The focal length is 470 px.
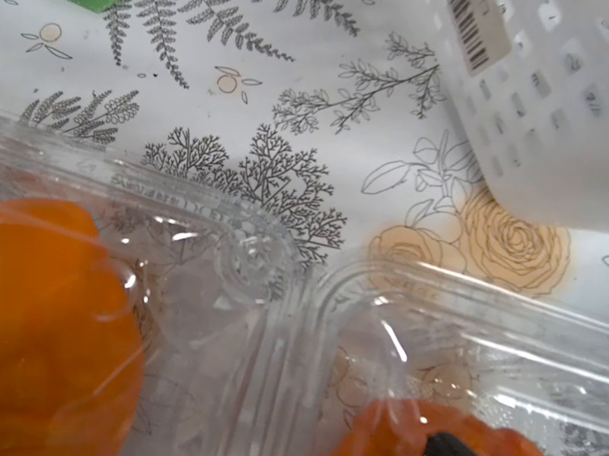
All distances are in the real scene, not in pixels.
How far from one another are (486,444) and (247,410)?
6.6cm

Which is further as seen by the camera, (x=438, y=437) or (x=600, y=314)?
(x=600, y=314)

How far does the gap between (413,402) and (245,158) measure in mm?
92

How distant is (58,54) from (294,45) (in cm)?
9.3

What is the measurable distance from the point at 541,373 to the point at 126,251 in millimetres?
145

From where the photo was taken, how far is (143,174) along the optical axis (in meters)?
0.163

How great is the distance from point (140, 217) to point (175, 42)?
0.067 meters

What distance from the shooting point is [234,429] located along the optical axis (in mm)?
157

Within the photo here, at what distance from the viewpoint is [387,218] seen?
7.20 inches

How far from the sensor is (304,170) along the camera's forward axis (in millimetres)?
179

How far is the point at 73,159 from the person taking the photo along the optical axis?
15.8cm

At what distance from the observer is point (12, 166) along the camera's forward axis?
151 mm

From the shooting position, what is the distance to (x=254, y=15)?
185 millimetres

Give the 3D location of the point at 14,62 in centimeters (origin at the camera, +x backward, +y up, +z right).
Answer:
(-15.8, 6.0, -11.1)

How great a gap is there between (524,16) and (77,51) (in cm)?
14.4

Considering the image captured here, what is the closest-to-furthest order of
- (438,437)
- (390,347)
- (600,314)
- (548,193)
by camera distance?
(438,437), (548,193), (390,347), (600,314)

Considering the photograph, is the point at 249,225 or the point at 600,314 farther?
the point at 600,314

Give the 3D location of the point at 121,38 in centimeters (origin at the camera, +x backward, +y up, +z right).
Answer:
(-17.0, 7.0, -7.1)

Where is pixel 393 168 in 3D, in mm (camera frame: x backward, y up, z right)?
(-187, 21, 31)

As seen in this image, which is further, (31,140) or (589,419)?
(589,419)

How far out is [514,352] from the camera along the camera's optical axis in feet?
0.606

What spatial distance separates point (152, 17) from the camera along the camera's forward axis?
0.573 feet

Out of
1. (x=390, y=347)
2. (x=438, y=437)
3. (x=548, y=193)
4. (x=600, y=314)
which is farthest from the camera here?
(x=600, y=314)
